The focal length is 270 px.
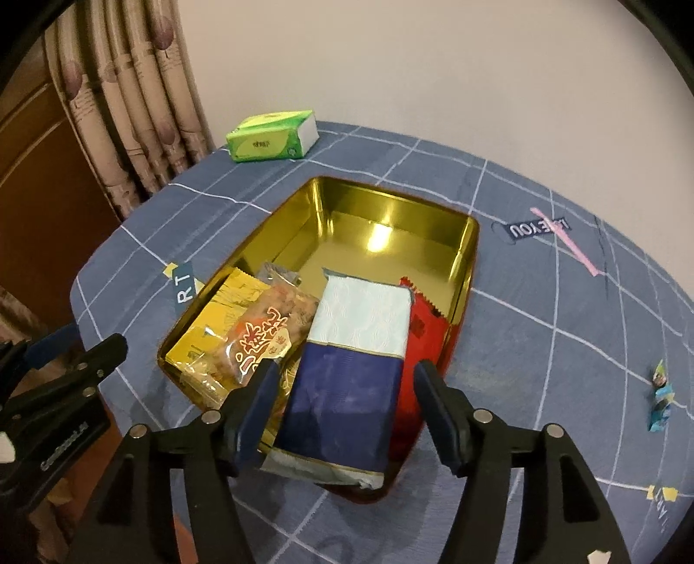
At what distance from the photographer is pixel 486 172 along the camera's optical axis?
0.348m

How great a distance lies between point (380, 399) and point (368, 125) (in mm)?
510

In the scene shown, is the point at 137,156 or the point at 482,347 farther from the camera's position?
the point at 137,156

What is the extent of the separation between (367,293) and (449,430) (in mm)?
99

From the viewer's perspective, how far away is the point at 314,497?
0.459 feet

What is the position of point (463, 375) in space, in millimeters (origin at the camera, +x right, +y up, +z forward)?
(90, -61, 186)

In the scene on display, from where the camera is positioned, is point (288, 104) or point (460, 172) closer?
point (460, 172)

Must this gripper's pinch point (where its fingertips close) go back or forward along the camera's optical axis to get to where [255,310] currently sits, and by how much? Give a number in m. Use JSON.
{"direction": "forward", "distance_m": 0.025}

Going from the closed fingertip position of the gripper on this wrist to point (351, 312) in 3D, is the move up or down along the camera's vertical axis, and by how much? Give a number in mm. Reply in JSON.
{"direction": "up", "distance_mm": 27}

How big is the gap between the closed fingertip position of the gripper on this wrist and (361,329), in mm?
24

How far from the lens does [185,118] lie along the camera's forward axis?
0.611 m

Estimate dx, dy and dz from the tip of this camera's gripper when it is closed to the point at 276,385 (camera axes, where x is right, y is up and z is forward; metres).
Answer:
(-0.030, 0.000, -0.027)

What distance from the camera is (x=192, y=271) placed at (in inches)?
10.12

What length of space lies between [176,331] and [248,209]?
0.197m

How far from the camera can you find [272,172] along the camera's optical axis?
0.364m

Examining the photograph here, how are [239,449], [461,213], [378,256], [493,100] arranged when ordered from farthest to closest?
1. [493,100]
2. [378,256]
3. [461,213]
4. [239,449]

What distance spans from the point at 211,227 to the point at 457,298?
28.9 cm

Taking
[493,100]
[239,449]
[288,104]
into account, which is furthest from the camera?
[288,104]

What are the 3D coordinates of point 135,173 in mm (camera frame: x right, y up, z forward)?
(-664, 384, 582)

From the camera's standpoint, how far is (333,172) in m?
0.352

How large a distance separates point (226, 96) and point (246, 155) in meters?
0.413

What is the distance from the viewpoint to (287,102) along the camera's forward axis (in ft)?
1.623

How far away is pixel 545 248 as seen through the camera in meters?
0.256

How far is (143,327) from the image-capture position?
0.719 ft

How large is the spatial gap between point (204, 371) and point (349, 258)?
165 mm

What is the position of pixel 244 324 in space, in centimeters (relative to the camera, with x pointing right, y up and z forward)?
(-5.9, -1.7, 14.8)
